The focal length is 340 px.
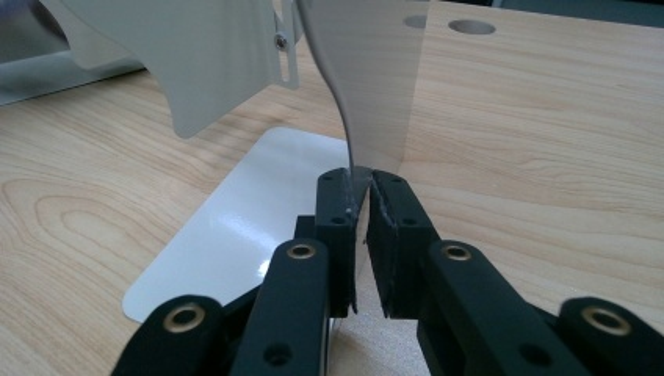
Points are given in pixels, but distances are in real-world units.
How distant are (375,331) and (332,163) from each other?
0.10 m

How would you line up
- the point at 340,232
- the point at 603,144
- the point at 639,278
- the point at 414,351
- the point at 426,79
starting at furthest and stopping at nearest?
the point at 426,79 > the point at 603,144 > the point at 639,278 > the point at 414,351 > the point at 340,232

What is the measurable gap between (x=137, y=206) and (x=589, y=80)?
0.34 m

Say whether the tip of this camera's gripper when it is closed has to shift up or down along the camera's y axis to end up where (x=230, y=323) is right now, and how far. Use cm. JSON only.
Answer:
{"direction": "down", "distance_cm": 1.9}

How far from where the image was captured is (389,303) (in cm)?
8.1

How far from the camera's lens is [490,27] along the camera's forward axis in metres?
0.37

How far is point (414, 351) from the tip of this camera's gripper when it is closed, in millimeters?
56

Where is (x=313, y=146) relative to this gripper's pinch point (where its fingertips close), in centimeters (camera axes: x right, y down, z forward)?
(-2.0, -3.2, 9.8)

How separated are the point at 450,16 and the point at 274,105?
27.3cm

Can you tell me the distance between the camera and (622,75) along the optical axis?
282mm

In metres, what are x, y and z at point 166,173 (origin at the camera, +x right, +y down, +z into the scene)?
(-0.093, -0.008, 0.193)

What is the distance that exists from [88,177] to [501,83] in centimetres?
29.5

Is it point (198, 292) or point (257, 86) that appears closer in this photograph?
point (198, 292)

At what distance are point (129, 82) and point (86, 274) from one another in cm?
19.0

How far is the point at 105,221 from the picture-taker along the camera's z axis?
0.17 metres

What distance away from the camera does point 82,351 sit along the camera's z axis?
12.1 cm

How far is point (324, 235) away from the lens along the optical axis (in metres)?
0.08

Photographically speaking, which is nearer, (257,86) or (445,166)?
(445,166)

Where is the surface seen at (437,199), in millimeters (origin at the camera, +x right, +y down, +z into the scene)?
(55, 6, 177)

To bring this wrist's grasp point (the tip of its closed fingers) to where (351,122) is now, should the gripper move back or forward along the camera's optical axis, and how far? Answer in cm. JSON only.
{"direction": "back", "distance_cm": 2.6}

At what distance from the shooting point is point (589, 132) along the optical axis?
8.72 inches

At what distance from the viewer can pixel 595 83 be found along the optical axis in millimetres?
273

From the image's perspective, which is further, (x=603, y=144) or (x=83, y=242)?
(x=603, y=144)

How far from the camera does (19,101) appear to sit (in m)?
0.25

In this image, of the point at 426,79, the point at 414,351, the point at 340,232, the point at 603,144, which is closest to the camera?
the point at 340,232

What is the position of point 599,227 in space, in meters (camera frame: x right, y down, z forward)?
(0.129, 0.019, 0.163)
